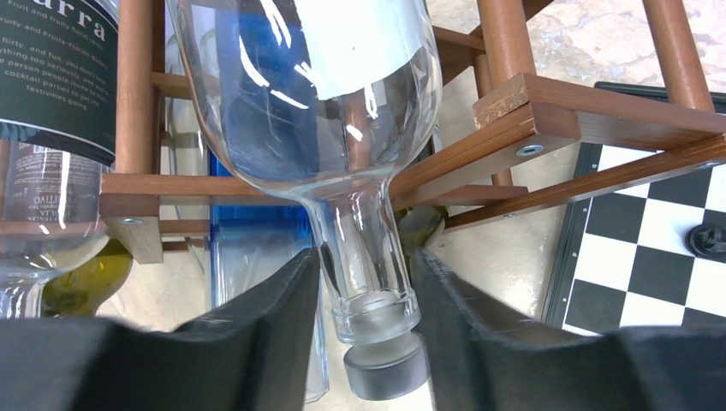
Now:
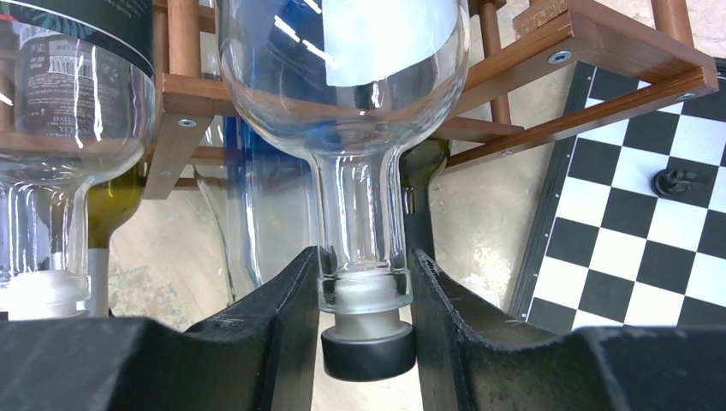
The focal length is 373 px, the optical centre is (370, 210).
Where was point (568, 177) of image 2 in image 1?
[585, 235]
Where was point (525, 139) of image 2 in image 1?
[528, 204]
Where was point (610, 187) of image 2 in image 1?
[637, 245]
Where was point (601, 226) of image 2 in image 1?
[628, 290]
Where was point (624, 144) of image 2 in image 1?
[649, 195]
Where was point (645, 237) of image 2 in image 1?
[684, 302]
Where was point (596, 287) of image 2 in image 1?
hidden
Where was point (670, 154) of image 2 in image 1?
[706, 208]
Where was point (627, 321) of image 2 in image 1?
hidden
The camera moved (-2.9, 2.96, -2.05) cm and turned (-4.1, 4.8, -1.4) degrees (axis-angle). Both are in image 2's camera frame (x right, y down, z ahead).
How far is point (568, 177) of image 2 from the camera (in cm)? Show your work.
Same point in image 1: (585, 235)
Lens distortion: small
With the camera's turn undone = (585, 235) rotated by (4.1, -4.8, 1.4) degrees = (544, 212)
Parallax in y = 212 - 177 = 35 px
Pixels from centre = 212 - 210 = 2 px
Depth = (focal length · move down - pixels from centre · move ahead) / parallax = (373 · 2.96 - 2 · (-2.05)) / 35 = (1104.08 - (-4.1)) / 35 = 1108.18 / 35 = 31.7 cm
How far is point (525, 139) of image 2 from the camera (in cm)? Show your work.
Same point in image 1: (528, 204)
Lens distortion: small
With the camera's turn undone = (528, 204) rotated by (4.1, -4.8, 1.4) degrees = (493, 181)
Parallax in y = 181 - 139 = 42 px
Pixels from centre = 181 - 210 = -29 px
Depth = (focal length · move down - pixels from centre · move ahead) / parallax = (373 · 2.96 - (-29) · (-2.05)) / 42 = (1104.08 - 59.45) / 42 = 1044.63 / 42 = 24.9 cm
